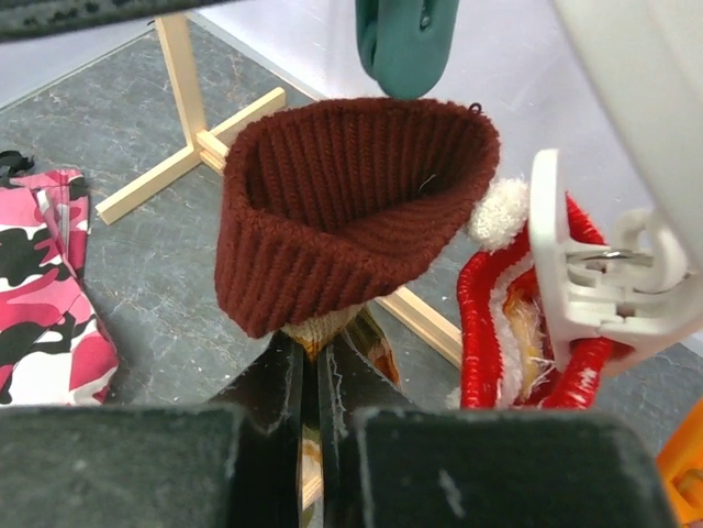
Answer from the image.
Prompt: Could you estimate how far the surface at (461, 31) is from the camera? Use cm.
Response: Maybe 47 cm.

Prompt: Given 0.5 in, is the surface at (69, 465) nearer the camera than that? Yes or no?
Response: no

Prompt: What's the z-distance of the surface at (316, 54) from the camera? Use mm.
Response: It's 612 mm away.

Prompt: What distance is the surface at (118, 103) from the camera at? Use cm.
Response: I'd estimate 59 cm.

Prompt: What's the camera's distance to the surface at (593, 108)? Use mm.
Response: The depth is 437 mm.

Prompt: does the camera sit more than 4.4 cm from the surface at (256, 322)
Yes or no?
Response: yes

